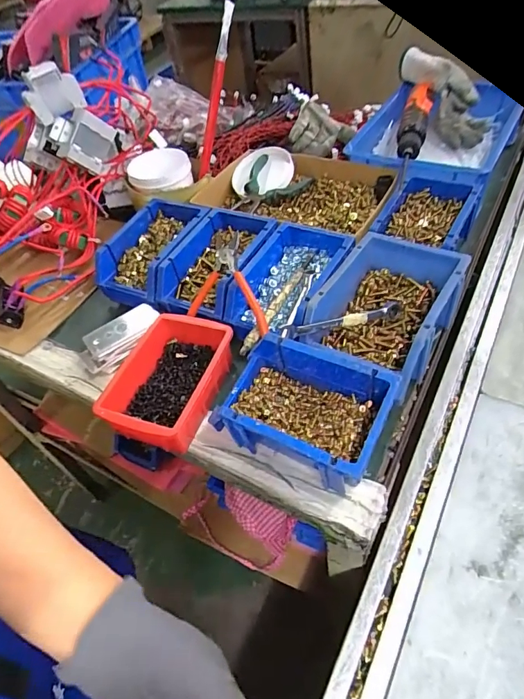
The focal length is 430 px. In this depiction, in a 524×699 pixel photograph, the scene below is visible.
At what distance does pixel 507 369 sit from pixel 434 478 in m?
0.159

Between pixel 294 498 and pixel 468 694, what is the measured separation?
188 millimetres

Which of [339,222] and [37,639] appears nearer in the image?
[37,639]

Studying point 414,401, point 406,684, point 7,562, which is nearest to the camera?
point 7,562

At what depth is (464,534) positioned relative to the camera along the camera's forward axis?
0.387 meters

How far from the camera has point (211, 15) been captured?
5.020 ft

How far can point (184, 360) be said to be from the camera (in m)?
0.504

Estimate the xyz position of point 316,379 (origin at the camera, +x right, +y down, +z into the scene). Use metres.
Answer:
(0.056, 0.031, 0.446)

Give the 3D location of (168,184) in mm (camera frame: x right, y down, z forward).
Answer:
(-137, -241, 629)

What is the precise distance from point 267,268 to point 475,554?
37.8cm

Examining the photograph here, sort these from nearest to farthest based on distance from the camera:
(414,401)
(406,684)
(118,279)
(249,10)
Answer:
(406,684) → (414,401) → (118,279) → (249,10)

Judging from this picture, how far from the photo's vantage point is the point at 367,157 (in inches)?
24.77

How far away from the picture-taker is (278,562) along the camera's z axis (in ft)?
2.284

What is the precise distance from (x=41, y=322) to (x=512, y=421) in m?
0.595

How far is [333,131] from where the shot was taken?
2.334 feet

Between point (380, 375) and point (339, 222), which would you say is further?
point (339, 222)

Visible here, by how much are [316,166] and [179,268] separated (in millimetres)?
277

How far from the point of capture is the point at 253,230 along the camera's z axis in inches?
22.75

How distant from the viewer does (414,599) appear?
36.4 centimetres

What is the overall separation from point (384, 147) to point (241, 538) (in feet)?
2.256

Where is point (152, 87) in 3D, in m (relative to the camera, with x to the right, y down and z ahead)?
(-0.230, -0.549, 0.899)

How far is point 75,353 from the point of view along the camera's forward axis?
55.6 centimetres

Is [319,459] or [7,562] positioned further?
[319,459]
